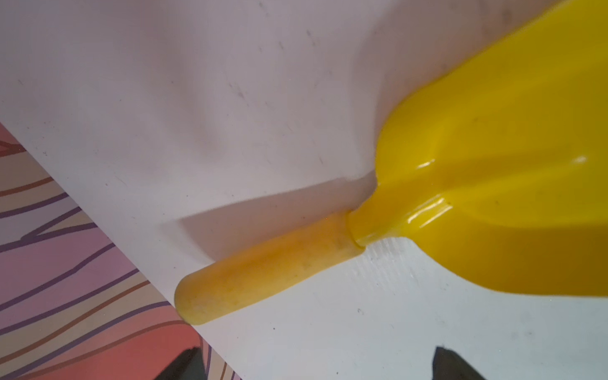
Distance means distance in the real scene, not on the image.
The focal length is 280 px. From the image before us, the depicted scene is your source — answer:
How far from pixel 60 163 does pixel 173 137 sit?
0.316ft

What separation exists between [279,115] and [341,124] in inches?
0.89

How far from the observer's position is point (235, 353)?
23.6 centimetres

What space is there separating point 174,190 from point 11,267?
161 millimetres

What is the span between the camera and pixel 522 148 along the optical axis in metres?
0.07

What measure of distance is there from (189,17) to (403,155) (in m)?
0.08

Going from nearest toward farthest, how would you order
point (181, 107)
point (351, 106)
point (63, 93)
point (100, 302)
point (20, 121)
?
point (351, 106), point (181, 107), point (63, 93), point (20, 121), point (100, 302)

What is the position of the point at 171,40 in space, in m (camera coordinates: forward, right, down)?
(0.102, -0.045, -0.048)

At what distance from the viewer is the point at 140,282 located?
27.3 centimetres

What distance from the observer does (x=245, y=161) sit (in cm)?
11.9

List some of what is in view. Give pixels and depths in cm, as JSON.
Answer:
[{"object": "handle", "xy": [268, 264], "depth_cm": 11.8}]

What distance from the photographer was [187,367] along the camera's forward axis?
8.4 centimetres

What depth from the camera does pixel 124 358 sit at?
0.25 metres

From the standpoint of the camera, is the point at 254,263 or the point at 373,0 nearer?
the point at 373,0

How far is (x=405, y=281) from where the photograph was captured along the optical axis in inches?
4.79

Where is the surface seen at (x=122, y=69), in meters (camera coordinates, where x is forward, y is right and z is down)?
(0.117, -0.071, -0.044)

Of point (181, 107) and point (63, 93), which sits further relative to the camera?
point (63, 93)

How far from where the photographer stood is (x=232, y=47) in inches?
3.73
